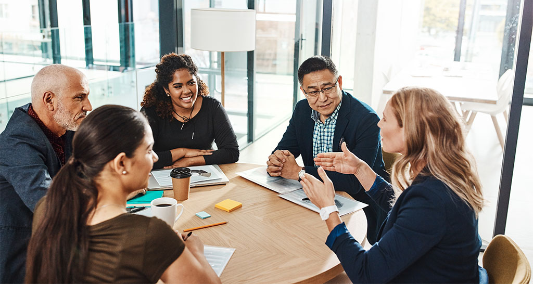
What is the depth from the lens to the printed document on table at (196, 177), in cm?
226.2
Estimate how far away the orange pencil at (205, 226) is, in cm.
173.6
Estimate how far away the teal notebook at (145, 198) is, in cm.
196.2
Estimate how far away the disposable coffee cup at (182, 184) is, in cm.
197.7
